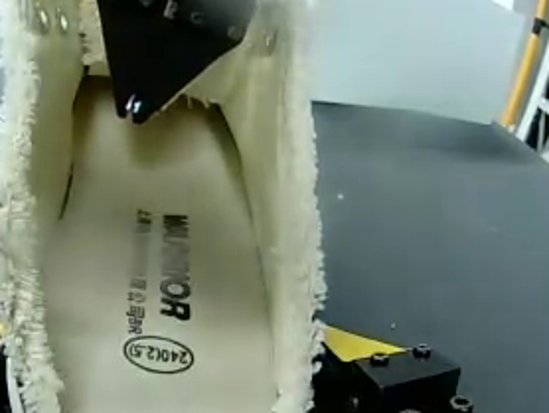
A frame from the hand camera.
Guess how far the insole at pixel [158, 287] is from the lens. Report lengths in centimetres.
11.7
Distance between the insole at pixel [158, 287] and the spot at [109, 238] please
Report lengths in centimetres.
2.7
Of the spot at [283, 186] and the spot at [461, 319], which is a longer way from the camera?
spot at [461, 319]
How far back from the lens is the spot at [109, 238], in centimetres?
12.9
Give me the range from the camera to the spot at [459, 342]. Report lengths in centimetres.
16.2
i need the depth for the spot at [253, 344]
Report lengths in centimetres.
10.8
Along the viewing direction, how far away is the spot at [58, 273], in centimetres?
10.7
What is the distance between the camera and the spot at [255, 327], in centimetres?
11.4
